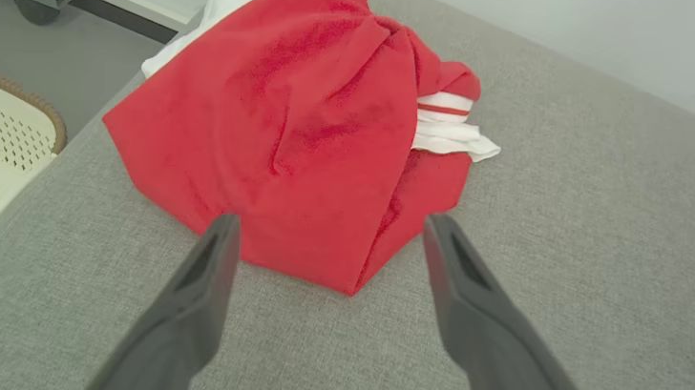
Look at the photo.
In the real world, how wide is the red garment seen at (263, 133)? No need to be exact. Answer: 15 cm
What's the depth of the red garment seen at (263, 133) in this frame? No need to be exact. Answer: 22 cm
